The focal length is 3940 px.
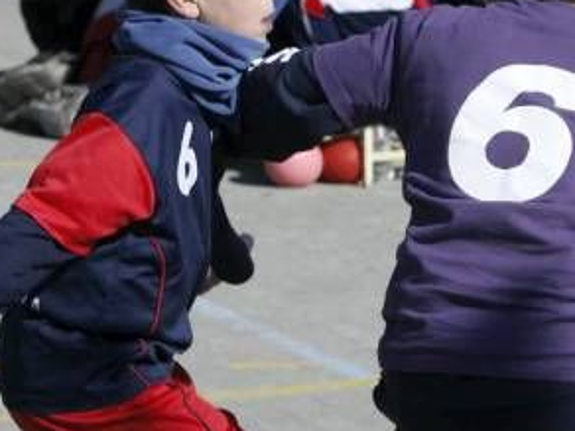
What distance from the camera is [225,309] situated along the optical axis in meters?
11.5

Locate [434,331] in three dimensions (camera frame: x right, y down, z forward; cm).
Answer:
(21, 17, 571)

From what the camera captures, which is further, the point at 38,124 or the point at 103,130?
the point at 38,124

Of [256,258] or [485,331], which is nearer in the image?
[485,331]

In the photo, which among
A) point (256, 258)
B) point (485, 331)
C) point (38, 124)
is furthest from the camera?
point (38, 124)

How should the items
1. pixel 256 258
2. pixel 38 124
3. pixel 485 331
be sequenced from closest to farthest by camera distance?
pixel 485 331
pixel 256 258
pixel 38 124

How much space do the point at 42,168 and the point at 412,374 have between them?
0.71m

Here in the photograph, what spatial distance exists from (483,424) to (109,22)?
379 inches

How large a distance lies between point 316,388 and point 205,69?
13.2 ft

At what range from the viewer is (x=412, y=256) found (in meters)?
5.77

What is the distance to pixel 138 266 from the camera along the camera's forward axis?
20.2ft

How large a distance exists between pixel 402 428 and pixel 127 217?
565 mm

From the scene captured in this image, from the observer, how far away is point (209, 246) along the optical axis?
6369 mm

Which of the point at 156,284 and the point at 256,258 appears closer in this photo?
the point at 156,284

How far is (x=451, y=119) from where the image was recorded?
225 inches

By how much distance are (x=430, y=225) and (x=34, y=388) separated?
837 millimetres

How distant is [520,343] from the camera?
5.64 m

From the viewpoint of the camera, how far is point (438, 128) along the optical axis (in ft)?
18.8

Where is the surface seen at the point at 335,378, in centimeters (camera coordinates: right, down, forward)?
(13, 43, 1028)

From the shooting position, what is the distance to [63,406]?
20.5 feet

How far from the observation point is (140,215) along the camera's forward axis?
606 cm

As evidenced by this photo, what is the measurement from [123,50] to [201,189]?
0.87ft

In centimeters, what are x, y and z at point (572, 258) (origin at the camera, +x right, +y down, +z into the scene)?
(41, 6, 565)
